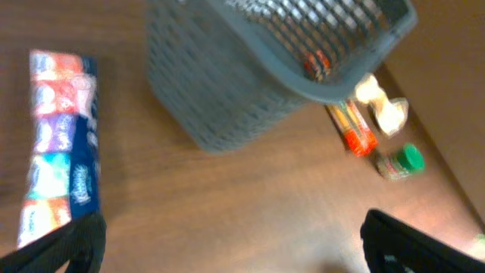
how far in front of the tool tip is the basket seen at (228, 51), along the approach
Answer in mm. Approx. 176 mm
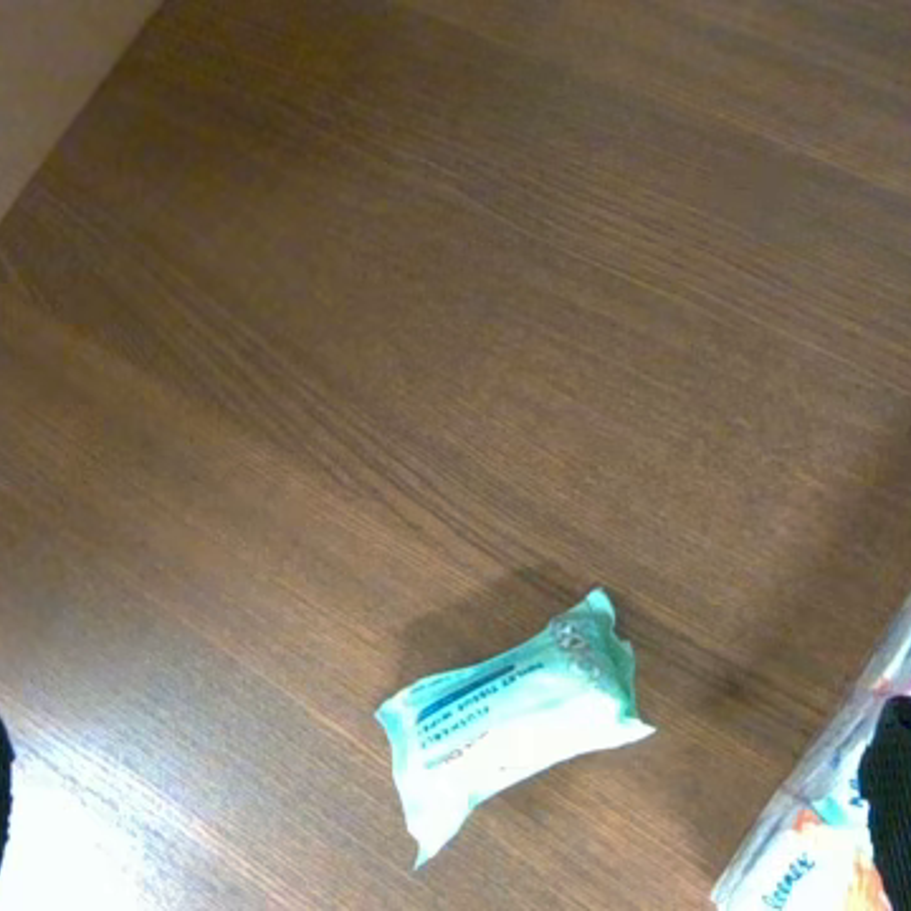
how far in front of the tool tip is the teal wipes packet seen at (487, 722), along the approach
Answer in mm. Approx. 190 mm
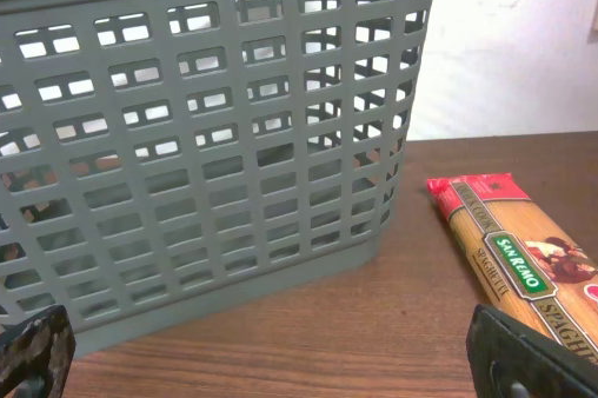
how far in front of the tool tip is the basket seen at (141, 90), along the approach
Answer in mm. Approx. 136 mm
